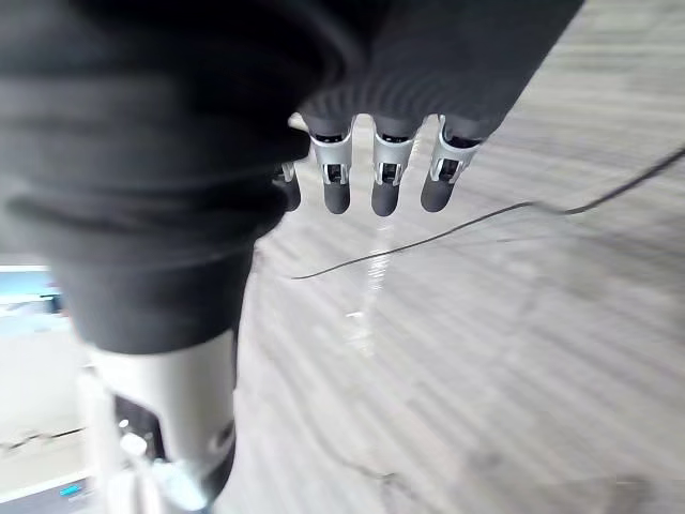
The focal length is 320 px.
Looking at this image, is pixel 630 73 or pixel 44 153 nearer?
pixel 44 153

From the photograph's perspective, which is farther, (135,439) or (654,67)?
(654,67)

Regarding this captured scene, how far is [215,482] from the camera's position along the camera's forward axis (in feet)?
0.42

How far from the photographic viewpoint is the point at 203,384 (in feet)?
0.29

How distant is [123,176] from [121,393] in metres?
0.06

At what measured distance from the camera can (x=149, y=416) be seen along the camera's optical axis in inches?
3.52

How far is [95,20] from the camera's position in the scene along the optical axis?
3.9 cm

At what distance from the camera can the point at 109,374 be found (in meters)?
0.08

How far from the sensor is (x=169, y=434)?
9.2 cm

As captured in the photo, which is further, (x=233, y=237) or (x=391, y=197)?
(x=391, y=197)

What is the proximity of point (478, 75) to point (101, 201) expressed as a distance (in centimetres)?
8.0

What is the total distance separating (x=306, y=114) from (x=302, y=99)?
2.5cm

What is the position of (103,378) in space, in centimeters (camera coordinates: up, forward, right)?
(-2.9, 8.5, -6.0)

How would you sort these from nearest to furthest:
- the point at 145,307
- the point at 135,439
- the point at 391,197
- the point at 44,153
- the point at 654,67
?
1. the point at 44,153
2. the point at 145,307
3. the point at 135,439
4. the point at 391,197
5. the point at 654,67

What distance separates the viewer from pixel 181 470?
100mm

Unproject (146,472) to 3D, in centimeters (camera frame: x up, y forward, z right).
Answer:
(-6.8, 10.9, -6.3)

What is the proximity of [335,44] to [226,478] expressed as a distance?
0.15 metres

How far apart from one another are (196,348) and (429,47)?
0.275 ft

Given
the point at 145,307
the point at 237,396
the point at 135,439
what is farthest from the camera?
the point at 237,396

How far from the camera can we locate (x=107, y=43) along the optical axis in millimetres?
40

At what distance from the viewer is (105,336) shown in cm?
7.3

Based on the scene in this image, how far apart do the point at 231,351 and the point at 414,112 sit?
0.272 feet

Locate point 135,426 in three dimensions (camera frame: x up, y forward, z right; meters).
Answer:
(-0.045, 0.093, -0.056)
